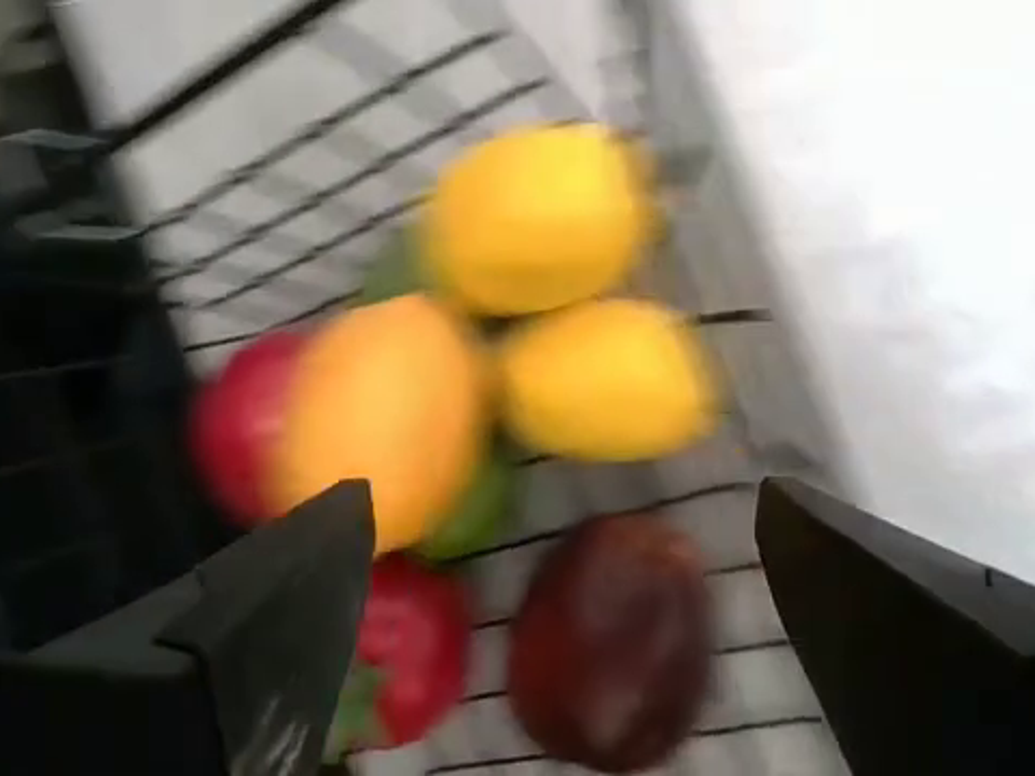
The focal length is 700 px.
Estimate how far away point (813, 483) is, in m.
0.23
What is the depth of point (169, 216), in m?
0.33
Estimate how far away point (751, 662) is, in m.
0.25
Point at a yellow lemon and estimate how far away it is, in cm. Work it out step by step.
Pixel: (540, 205)
Edges: (520, 130), (549, 307)
Size in pixels = sqrt((549 - 520)^2 + (307 - 130)^2) = 179 px
True size ≈ 4.7 cm
Depth = focal length * true size / size in pixels = 700 * 4.7 / 179 = 18.4 cm
